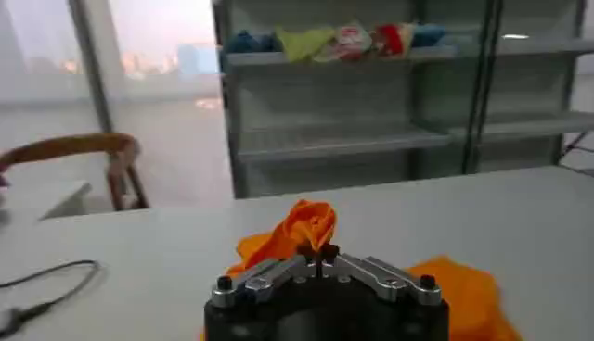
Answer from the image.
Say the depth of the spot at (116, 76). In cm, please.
155.4 centimetres
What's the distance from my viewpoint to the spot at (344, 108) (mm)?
1558 millimetres
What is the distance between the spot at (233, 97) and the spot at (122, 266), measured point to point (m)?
1.114 metres
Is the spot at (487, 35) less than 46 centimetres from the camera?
No
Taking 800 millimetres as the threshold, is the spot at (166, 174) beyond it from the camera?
Yes
